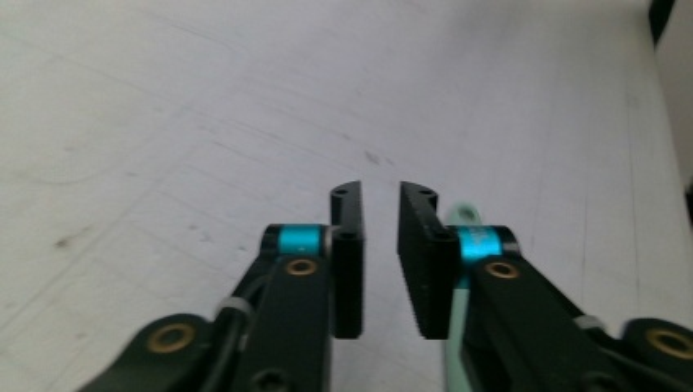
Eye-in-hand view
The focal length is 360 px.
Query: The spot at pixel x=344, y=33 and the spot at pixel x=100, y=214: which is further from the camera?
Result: The spot at pixel x=344, y=33
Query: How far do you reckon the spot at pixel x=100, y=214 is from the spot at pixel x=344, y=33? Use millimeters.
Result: 205 mm
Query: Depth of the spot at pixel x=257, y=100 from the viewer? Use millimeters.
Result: 216 mm
